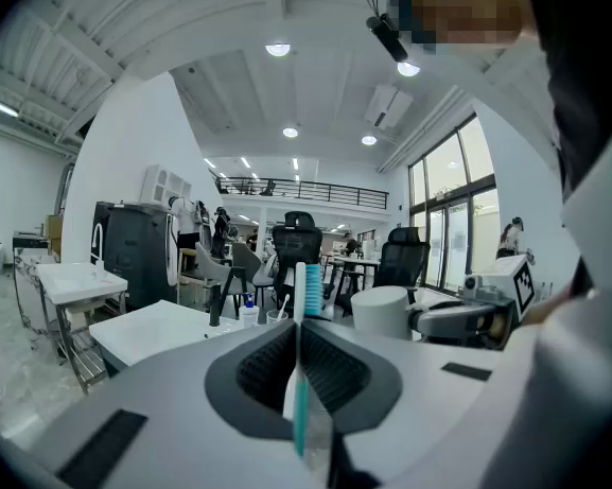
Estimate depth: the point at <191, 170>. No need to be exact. about 278 centimetres
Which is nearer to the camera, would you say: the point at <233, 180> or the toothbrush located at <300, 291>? the toothbrush located at <300, 291>
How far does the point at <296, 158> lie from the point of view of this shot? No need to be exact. about 556 centimetres
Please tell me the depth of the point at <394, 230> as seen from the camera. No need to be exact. about 149 centimetres
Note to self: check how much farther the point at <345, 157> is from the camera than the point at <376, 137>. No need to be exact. about 71 centimetres
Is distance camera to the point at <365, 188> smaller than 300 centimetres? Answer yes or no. no
